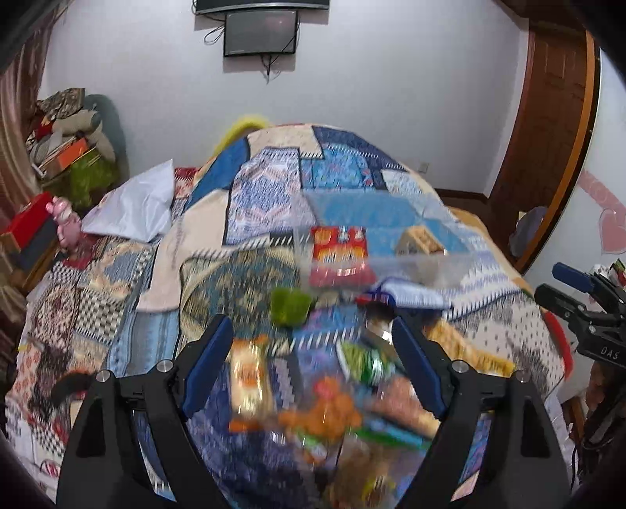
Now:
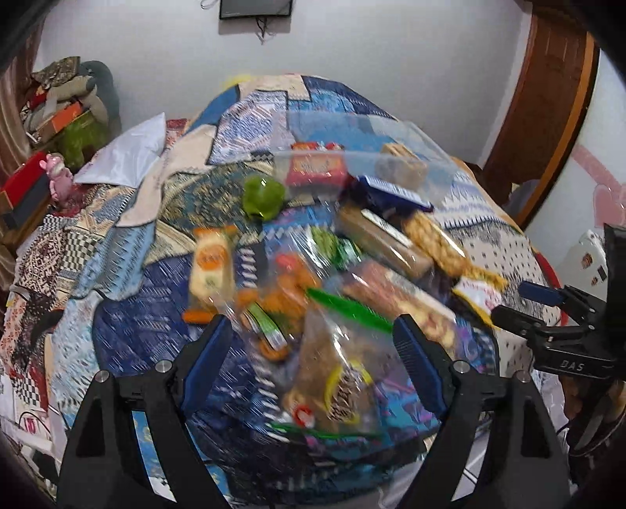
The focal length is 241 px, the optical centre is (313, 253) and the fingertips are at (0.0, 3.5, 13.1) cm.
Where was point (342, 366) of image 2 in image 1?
[373, 477]
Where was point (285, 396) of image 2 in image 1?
[326, 488]
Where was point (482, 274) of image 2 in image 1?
[493, 363]
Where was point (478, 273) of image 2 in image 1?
[489, 363]
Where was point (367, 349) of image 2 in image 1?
[392, 462]
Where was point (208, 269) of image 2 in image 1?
[247, 386]
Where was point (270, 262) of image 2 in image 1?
[304, 376]
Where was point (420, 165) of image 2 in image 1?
[441, 252]
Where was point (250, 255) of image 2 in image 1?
[283, 367]
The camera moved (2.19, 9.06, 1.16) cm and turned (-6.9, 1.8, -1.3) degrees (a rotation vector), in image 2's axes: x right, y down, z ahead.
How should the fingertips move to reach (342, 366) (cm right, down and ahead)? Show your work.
Match in image 1: (373, 477)
Lens distortion: too large to triangulate
Estimated depth ≈ 12.8 cm
Right of the camera ≈ 1.7 cm
Down from the camera ≈ 6.5 cm
From the fingertips = (right, down, depth) − fingertips = (1.7, 6.5, 12.8) − (0.0, 3.5, 13.1) = (1.7, 3.0, -0.3) cm
Between the fingers? no
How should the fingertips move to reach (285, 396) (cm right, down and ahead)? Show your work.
Match in image 1: (326, 488)
Lens distortion: too large to triangulate
Estimated depth ≈ 15.6 cm
Right of the camera ≈ -2.1 cm
Down from the camera ≈ 10.6 cm
From the fingertips = (right, down, depth) − fingertips = (-2.1, 10.6, 15.6) − (0.0, 3.5, 13.1) = (-2.1, 7.1, 2.5) cm
Between the fingers? no
